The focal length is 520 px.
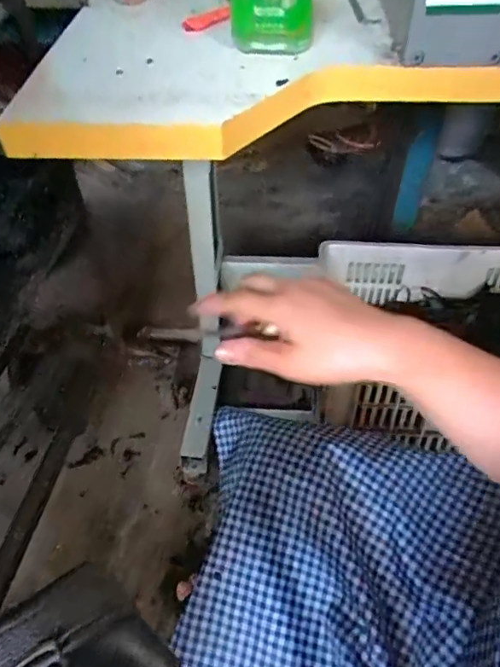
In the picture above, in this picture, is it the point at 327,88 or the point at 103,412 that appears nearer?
the point at 327,88

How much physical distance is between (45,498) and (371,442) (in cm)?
80.7

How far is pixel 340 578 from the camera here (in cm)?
47.3

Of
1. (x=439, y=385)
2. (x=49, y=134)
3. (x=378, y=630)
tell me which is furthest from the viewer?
(x=49, y=134)

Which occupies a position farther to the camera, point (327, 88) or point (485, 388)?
point (327, 88)

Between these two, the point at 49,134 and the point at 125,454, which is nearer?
the point at 49,134

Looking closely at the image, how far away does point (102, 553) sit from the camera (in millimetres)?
1073

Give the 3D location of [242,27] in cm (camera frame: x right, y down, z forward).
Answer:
(-0.8, -34.7, 59.7)

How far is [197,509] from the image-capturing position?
3.606ft

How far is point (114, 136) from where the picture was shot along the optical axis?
1.707 ft

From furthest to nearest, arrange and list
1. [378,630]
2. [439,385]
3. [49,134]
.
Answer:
[49,134] > [378,630] > [439,385]

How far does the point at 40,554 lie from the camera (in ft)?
3.41

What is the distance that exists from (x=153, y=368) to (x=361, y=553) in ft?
2.47

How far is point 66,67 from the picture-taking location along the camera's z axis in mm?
616

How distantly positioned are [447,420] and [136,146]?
1.266ft

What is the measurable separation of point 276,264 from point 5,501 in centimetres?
73.8

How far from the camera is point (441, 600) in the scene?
0.44 meters

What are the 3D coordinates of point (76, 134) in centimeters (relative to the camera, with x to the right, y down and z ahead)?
(-17.3, -19.8, 52.2)

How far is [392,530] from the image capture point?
47.8 cm

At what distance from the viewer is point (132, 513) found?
1.11 metres

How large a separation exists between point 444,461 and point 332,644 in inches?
7.80

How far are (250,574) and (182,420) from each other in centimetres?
68.5

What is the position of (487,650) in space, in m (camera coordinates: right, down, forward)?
(0.172, 0.230, 0.378)
